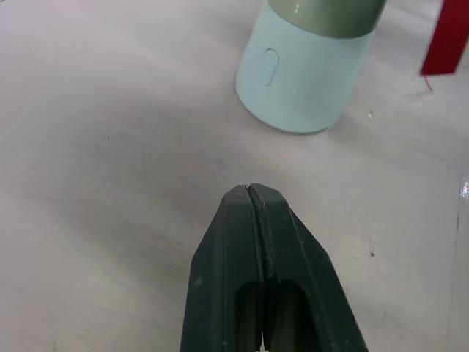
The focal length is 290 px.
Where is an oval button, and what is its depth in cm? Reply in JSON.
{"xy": [269, 62], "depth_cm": 16.8}
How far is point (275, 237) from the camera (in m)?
0.07
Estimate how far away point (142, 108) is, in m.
0.19
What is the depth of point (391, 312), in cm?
14.0
